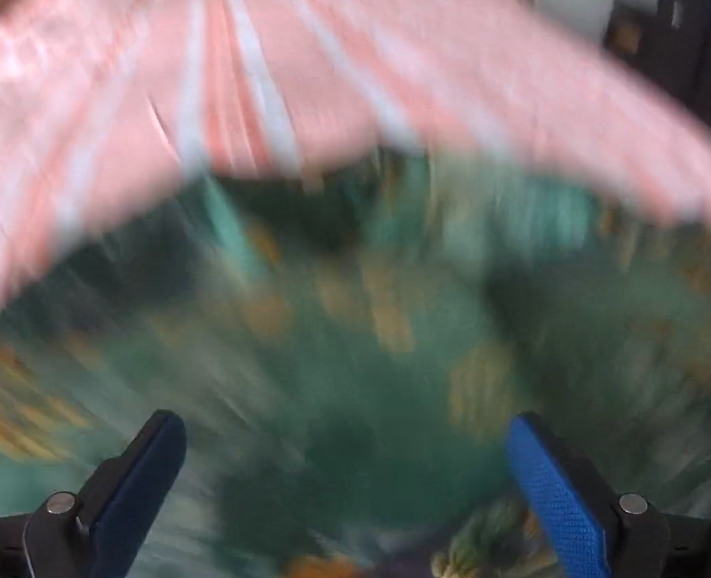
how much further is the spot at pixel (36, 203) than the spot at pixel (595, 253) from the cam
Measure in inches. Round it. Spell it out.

two inches

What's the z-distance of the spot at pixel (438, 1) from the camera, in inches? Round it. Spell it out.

twenty-eight inches

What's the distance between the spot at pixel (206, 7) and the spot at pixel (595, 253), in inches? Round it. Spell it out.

thirty-one inches

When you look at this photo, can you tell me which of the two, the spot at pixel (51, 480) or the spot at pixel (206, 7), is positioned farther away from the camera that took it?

the spot at pixel (206, 7)

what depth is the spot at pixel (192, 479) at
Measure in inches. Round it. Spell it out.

five inches

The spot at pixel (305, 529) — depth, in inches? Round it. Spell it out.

five inches

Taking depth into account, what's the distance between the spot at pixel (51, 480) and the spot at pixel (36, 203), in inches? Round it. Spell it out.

ten inches

